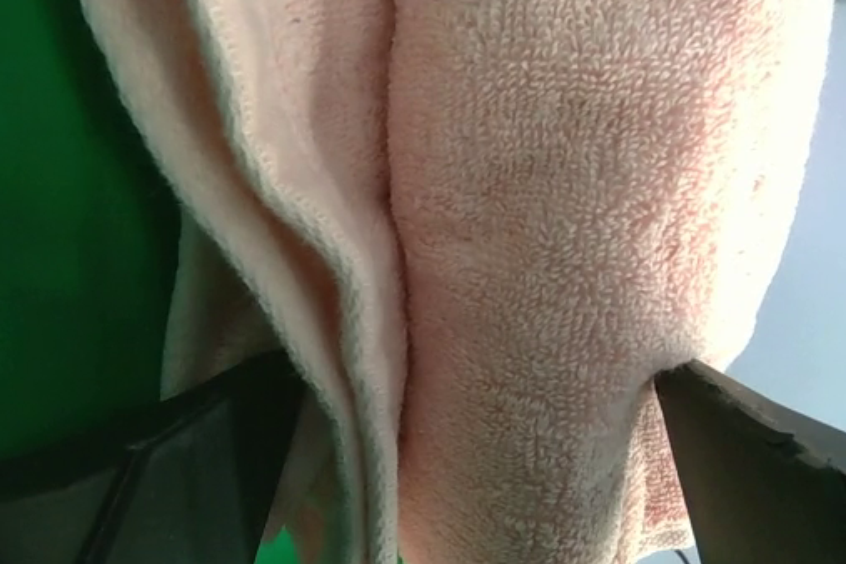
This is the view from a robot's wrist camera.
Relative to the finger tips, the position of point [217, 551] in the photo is lower.
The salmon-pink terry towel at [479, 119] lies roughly 6.5 centimeters from the fingertips.
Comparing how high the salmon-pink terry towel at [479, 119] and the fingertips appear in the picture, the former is higher.
